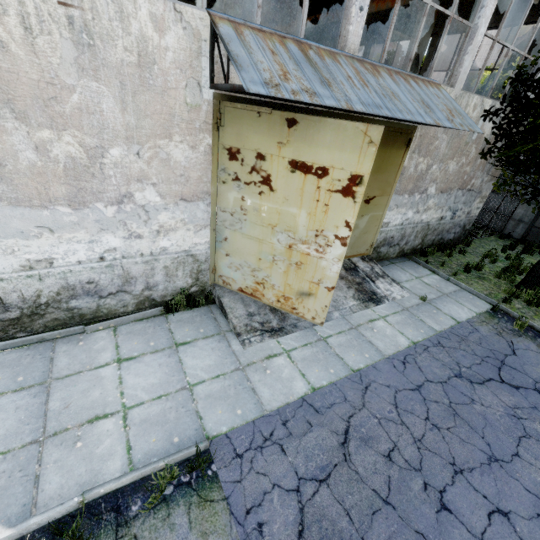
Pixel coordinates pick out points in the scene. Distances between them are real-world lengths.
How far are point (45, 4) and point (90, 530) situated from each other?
621cm

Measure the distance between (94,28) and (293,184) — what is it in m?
3.44

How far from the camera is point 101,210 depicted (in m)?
4.71

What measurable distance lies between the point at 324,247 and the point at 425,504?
3970 millimetres

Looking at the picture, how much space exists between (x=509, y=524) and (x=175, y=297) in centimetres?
657

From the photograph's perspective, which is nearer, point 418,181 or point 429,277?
point 418,181

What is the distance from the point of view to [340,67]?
192 inches

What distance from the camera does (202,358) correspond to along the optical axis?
205 inches

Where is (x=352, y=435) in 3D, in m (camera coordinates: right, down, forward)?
(1.31, 2.65, 4.31)

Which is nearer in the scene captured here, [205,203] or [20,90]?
[20,90]

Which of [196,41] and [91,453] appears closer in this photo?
[91,453]

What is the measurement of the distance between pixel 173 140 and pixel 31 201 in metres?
2.39

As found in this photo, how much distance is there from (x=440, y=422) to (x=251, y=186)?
213 inches

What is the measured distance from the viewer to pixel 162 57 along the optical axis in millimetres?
4078

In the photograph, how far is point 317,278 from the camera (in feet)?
17.6

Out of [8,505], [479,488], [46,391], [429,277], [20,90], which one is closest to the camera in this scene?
[8,505]

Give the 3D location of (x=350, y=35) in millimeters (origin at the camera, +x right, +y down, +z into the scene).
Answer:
(1577, -4583, 5285)

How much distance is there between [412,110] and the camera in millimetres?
5207

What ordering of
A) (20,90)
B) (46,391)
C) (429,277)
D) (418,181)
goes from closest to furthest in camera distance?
(20,90) → (46,391) → (418,181) → (429,277)

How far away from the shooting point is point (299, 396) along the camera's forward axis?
4.78m

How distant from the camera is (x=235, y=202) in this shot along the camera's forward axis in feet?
17.9

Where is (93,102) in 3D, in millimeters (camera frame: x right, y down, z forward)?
(-2589, -2453, 3955)

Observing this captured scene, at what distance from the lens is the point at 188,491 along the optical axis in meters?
3.43
